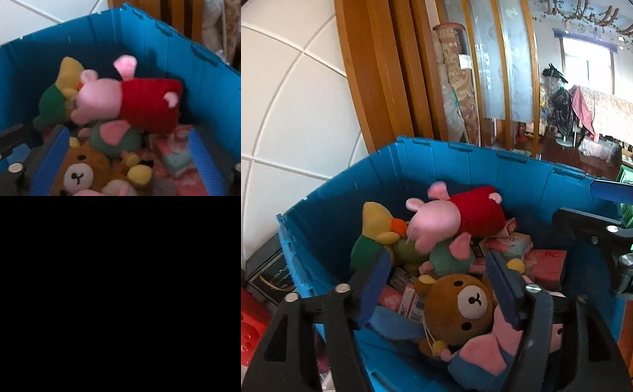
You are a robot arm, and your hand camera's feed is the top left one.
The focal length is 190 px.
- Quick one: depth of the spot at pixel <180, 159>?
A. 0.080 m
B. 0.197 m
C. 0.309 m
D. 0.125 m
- C
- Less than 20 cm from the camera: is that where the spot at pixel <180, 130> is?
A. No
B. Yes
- A
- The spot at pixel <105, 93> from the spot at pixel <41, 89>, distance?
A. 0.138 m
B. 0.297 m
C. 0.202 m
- B
